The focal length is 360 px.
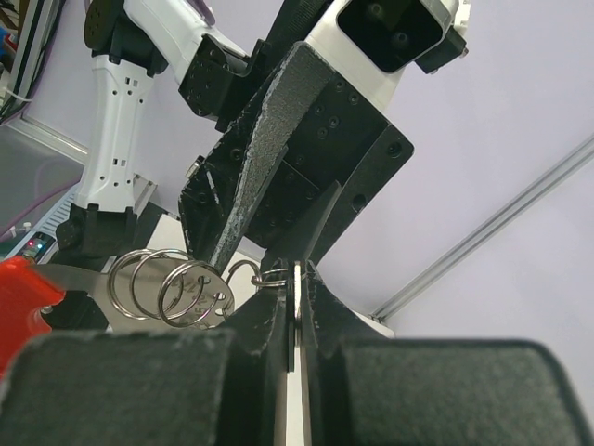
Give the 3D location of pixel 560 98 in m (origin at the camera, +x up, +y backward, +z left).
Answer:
(0.268, -0.742, -0.542)

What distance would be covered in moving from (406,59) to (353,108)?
0.116ft

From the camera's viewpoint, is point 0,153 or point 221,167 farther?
point 0,153

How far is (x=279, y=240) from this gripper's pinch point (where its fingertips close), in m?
0.06

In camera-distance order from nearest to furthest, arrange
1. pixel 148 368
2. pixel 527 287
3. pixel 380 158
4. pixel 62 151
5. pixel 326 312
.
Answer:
pixel 148 368 → pixel 326 312 → pixel 380 158 → pixel 62 151 → pixel 527 287

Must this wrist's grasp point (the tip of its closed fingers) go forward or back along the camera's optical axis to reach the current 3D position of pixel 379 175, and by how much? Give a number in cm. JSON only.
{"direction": "forward", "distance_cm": 3.7}

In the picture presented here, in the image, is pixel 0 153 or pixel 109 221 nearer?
pixel 109 221

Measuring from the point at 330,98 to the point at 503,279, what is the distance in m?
0.81

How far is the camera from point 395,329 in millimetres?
1037

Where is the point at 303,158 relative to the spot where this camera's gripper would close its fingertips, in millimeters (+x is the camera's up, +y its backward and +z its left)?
(55, -45, -4)

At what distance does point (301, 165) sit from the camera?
196 mm

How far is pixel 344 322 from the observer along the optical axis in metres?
0.09

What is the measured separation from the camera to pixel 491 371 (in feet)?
0.10

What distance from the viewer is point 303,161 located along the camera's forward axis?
0.20m

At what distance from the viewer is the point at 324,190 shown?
202mm

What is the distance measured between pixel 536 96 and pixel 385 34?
742mm

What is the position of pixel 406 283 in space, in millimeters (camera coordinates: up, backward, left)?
(-163, -1048, -313)

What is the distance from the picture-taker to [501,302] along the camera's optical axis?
80.2 cm

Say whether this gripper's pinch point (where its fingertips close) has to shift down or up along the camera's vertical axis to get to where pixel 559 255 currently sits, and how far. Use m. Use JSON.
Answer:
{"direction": "down", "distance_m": 0.041}

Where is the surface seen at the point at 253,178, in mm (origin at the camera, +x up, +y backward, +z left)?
(21, -154, 19)

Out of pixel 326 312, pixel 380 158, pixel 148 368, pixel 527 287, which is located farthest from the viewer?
pixel 527 287

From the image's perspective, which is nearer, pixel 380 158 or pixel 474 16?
pixel 380 158

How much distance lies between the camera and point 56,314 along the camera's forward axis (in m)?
0.50

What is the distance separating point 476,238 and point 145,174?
828mm

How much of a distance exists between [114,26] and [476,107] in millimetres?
674

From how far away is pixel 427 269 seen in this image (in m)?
1.01
